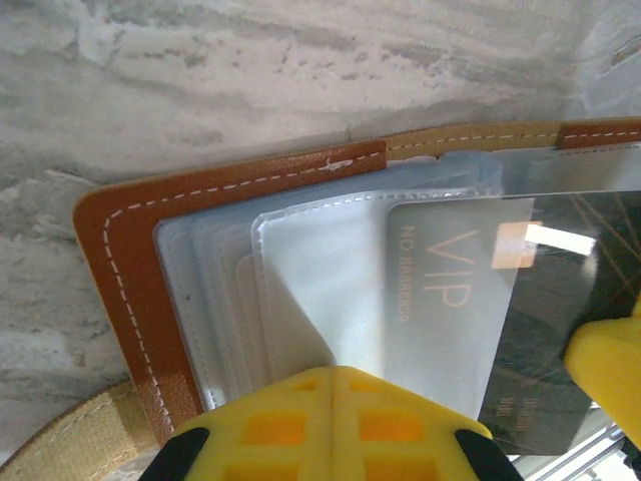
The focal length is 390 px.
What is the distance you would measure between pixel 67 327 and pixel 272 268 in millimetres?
39

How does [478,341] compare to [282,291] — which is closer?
[282,291]

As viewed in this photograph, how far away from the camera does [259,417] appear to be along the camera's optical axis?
0.069 m

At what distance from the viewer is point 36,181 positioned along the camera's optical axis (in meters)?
0.059

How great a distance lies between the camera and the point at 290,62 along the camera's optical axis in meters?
0.068

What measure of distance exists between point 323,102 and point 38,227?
5.2cm

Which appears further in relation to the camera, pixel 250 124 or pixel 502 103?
pixel 502 103

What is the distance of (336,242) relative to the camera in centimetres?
7.6

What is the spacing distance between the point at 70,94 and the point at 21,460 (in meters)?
0.066

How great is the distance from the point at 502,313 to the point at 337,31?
72 mm

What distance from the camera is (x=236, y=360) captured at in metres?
0.080

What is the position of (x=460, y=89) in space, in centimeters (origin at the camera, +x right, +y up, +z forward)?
(3.0, 3.3, 8.6)

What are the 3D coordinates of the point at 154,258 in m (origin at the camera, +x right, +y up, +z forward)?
(-0.029, -0.003, 0.068)

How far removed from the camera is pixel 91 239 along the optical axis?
0.063 metres

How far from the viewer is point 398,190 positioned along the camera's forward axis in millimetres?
77

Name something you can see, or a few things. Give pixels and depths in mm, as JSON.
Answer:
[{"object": "credit card", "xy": [451, 301], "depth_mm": 90}, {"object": "card holder", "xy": [120, 261], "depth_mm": 65}]

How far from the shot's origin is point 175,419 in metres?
0.084
